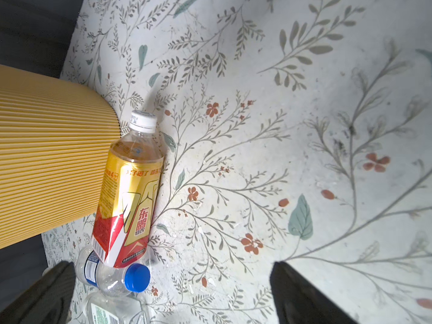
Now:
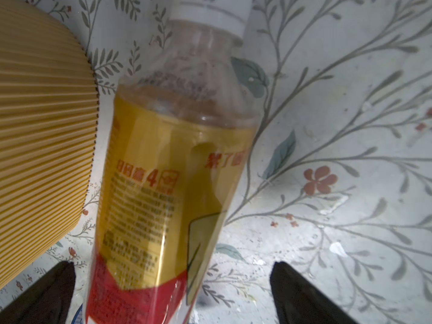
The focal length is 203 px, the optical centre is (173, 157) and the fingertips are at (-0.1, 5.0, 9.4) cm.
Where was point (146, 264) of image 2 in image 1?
[109, 207]
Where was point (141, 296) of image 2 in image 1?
[107, 221]
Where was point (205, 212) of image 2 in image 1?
[132, 191]
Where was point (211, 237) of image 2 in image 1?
[136, 203]
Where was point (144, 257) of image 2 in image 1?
[109, 204]
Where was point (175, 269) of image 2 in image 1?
[119, 211]
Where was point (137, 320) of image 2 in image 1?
[106, 233]
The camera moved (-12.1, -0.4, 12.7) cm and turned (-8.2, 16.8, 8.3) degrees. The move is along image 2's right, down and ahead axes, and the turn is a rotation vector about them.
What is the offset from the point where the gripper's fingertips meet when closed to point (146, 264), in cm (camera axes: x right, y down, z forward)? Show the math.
In image 1: (109, 207)
Lens distortion: small
Corrected for the turn = (109, 207) rotated by (8.2, -16.8, -8.3) degrees = (45, 196)
Parallax in x = 45 - 146 = -101 px
Pixels from centre = 45 - 173 = -128 px
Depth = (focal length · move right - pixels from centre · move ahead) / parallax = (203 · (-12.1) - (-128) · 12.7) / (-101) = (-2456.3 - (-1625.6)) / (-101) = -830.7 / (-101) = 8.2 cm
Right of the camera ≈ -1.1 cm
Down from the camera ≈ 4.1 cm
Offset = (right, down, depth) - fingertips = (-1.1, 4.1, 8.2) - (-0.1, 5.0, 9.4) = (-1.0, -0.9, -1.2) cm
Would closing now pinch that exact spot? maybe
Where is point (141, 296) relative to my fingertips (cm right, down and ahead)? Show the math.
In image 1: (107, 221)
Lens distortion: small
Corrected for the turn = (107, 221) rotated by (8.2, -16.8, -8.3) degrees = (46, 211)
Parallax in x = 46 - 141 = -95 px
Pixels from centre = 46 - 173 = -127 px
Depth = (focal length · move right - pixels from centre · move ahead) / parallax = (203 · (-12.1) - (-127) · 12.7) / (-95) = (-2456.3 - (-1612.9)) / (-95) = -843.4 / (-95) = 8.9 cm
Right of the camera ≈ -1.4 cm
Down from the camera ≈ 5.8 cm
Offset = (right, down, depth) - fingertips = (-1.4, 5.8, 8.9) - (-0.1, 5.0, 9.4) = (-1.3, 0.8, -0.5) cm
Would closing now pinch that exact spot? yes
